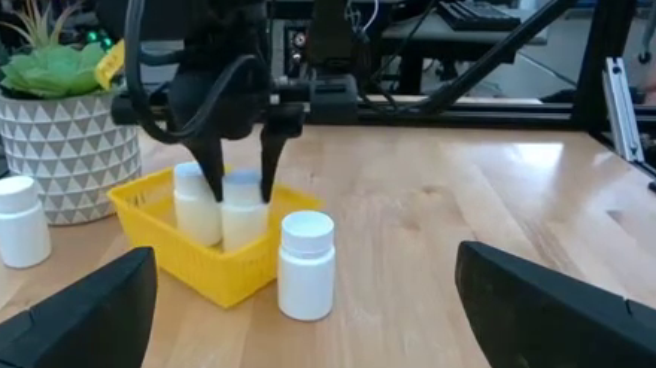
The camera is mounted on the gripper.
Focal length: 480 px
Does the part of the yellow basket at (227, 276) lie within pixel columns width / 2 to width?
No.
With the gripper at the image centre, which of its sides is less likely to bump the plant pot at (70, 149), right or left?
Right.
